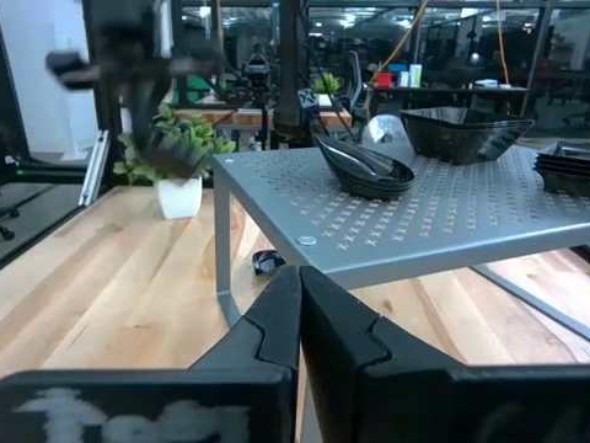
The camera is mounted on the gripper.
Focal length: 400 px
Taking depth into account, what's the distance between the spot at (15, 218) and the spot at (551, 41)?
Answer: Looks like 5351 mm.
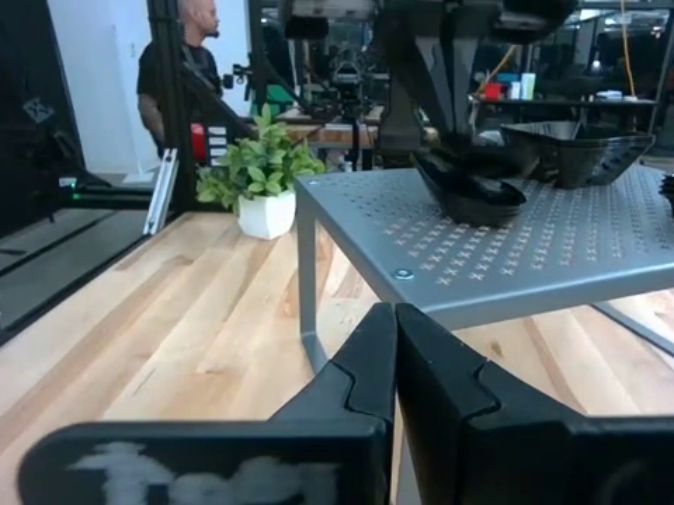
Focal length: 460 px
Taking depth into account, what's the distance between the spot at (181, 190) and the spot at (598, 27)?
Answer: Looks like 4315 mm.
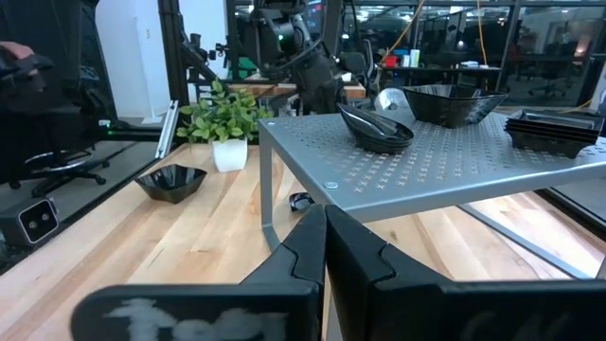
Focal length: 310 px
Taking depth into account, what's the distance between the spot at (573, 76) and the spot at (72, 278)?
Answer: Looks like 6150 mm.
